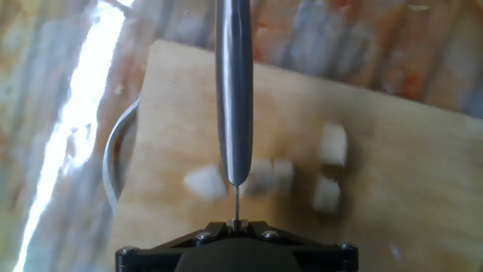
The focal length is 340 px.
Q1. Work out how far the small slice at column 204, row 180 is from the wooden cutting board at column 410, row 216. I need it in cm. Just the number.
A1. 18.2

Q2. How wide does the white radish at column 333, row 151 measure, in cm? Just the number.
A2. 2.1

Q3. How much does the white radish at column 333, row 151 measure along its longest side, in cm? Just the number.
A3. 3.5

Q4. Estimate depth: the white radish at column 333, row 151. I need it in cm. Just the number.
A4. 29.3

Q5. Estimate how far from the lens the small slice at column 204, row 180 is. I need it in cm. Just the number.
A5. 31.2

